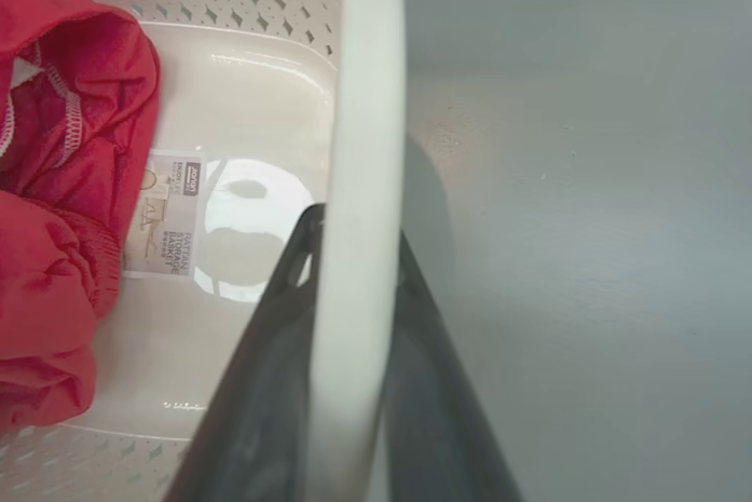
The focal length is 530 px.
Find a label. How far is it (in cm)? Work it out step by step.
Location: (159, 248)
Endpoints: (156, 276), (175, 152)
Span in the image = √((175 − 156)² + (276 − 152)²) = 125 px
Actual span ≈ 5.9 cm
Depth = focal length × actual span / span in the image = 530 × 5.9 / 125 = 25.0 cm
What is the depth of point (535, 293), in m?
0.225
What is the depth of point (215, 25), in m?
0.249
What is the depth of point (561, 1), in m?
0.246
